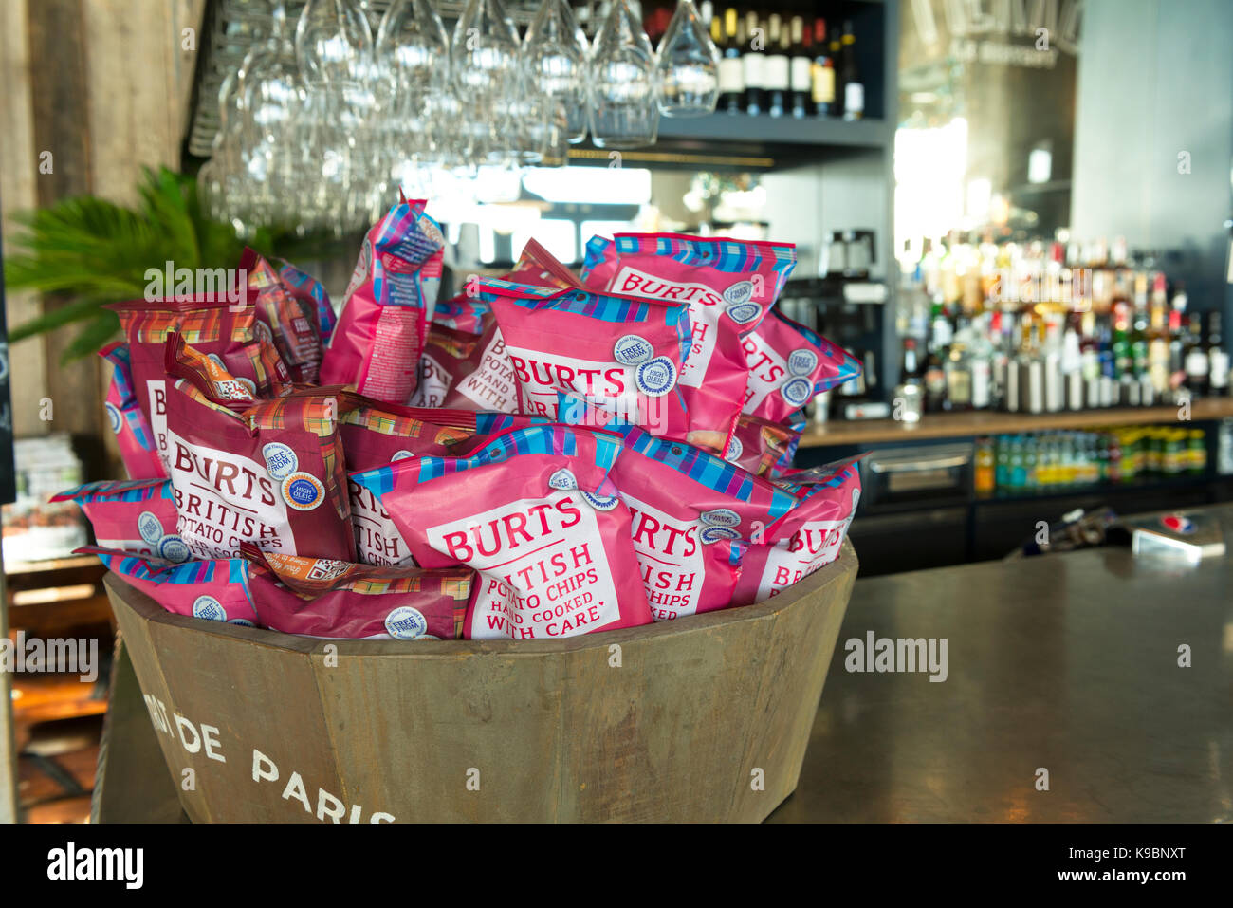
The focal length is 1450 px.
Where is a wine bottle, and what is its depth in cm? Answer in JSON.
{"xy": [753, 63], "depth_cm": 406.3}
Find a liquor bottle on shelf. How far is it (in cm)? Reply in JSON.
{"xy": [731, 64], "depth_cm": 403.9}
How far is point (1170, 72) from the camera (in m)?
4.887
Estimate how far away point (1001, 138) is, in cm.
490.1
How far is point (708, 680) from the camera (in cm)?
170.5
